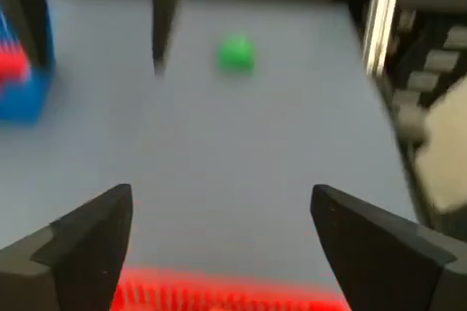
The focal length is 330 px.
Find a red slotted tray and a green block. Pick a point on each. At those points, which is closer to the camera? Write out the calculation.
Red slotted tray: at (180, 294), depth ≈ 21.9 cm
Green block: at (236, 48), depth ≈ 35.8 cm
Depths: 21.9 < 35.8
Closer to the camera: red slotted tray
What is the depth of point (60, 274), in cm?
6.2
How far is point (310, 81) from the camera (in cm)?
36.3
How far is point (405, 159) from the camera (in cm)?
31.6
